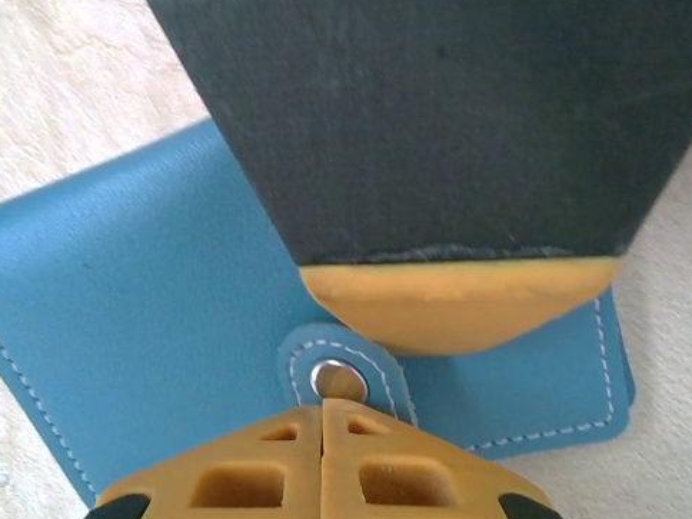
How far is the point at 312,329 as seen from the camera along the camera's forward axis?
0.087 metres

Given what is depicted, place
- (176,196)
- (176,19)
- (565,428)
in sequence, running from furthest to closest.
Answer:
(565,428) → (176,196) → (176,19)

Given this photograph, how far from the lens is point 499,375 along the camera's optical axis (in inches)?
4.03

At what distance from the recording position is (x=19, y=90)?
14.6cm

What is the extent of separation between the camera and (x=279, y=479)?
7.3 centimetres

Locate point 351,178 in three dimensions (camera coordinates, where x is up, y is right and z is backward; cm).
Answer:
(0.8, 0.0, -5.6)

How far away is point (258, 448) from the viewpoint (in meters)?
0.076

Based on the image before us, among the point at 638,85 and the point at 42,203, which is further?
the point at 42,203

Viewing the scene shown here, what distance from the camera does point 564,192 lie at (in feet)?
0.185

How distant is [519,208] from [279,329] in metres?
0.048

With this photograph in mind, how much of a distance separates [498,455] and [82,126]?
125 mm

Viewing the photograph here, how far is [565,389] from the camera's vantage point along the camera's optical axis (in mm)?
103

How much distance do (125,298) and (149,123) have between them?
2.52 inches

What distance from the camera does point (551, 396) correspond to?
104 millimetres

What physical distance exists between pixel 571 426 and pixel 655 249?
0.131ft

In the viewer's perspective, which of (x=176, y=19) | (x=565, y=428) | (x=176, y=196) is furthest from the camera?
(x=565, y=428)

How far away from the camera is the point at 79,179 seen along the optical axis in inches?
3.48

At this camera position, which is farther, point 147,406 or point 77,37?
point 77,37

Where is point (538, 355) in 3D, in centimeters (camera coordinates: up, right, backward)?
(-1.7, 3.4, -10.1)

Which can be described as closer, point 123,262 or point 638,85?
point 638,85

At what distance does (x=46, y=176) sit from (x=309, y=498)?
4.58 inches

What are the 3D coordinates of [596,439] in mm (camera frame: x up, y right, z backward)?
(-33, 46, -107)
